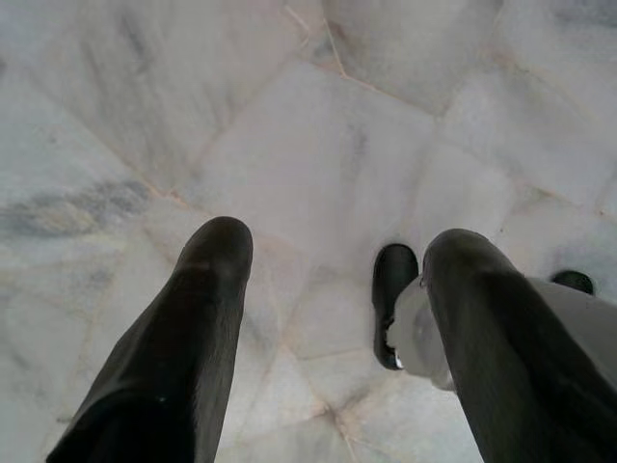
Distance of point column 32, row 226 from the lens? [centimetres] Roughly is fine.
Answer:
From the viewpoint of this photo, point column 32, row 226 is 67 centimetres away.
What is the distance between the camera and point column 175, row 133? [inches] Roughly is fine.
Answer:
The distance between the lens and point column 175, row 133 is 26 inches.
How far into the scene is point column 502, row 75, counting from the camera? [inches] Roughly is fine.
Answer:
The distance between the lens and point column 502, row 75 is 24 inches.
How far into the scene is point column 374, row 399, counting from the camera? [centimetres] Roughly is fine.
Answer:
In camera coordinates, point column 374, row 399 has a depth of 64 centimetres.
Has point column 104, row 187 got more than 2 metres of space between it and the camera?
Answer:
no
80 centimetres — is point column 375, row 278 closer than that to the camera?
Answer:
yes
